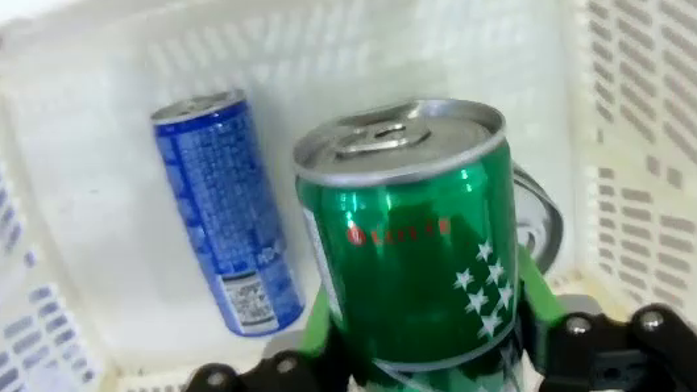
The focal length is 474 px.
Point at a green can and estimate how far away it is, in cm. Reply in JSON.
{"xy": [418, 275], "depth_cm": 9.9}
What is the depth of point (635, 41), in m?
0.212
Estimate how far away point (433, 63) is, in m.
0.268
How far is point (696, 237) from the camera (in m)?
0.196
